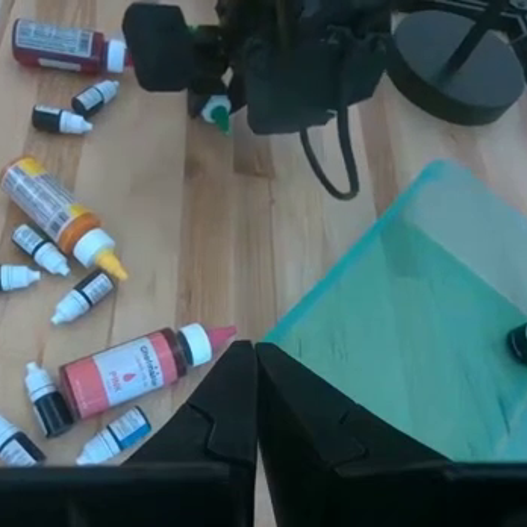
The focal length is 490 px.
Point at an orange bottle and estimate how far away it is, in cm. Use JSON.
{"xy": [34, 188], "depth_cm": 35.0}
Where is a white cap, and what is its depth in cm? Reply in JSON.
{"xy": [196, 335], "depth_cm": 32.7}
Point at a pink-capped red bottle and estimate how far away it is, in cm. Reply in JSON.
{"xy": [135, 368], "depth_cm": 30.6}
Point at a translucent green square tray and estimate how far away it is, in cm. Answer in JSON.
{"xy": [455, 270], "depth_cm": 42.9}
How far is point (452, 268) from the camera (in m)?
0.429
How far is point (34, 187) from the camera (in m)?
0.350
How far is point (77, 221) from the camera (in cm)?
34.6
